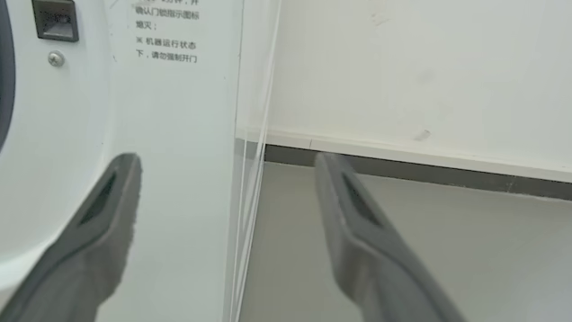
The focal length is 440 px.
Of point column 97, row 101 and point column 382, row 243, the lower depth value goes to point column 382, row 243.
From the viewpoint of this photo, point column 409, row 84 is 852mm away.
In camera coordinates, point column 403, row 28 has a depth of 799mm.
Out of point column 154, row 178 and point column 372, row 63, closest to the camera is point column 154, row 178.
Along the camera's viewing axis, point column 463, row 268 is 787mm out.
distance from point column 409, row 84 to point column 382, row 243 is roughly 807mm
